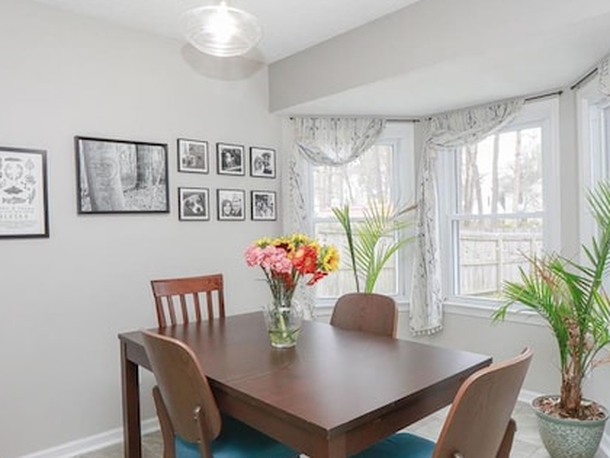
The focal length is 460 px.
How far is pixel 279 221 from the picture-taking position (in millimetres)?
3789

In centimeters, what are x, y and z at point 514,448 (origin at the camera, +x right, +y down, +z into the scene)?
(122, 128, 274)

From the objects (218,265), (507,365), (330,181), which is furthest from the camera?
(330,181)

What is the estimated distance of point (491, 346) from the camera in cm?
361

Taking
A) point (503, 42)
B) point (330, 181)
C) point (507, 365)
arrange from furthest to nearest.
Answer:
point (330, 181) > point (503, 42) > point (507, 365)

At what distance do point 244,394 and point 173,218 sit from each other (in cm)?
189

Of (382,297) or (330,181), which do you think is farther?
(330,181)

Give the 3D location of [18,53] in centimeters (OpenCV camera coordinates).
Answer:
(-161, -99, 249)

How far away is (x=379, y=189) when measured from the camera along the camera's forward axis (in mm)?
4103

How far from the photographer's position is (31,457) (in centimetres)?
249

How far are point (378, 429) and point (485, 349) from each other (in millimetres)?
2569

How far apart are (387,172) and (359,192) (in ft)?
1.04

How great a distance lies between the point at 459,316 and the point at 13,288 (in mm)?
3195

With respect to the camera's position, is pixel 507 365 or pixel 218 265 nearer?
pixel 507 365

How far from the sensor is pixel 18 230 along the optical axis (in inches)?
97.5

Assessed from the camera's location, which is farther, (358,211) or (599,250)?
(358,211)

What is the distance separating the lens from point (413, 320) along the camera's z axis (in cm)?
390

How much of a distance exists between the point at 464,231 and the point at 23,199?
322cm

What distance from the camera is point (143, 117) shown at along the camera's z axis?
2992 mm

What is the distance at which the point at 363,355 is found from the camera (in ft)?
6.40

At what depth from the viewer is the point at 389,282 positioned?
4138 millimetres

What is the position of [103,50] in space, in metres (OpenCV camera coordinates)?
(-1.27, -1.12, 2.81)

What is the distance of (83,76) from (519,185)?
10.3 ft
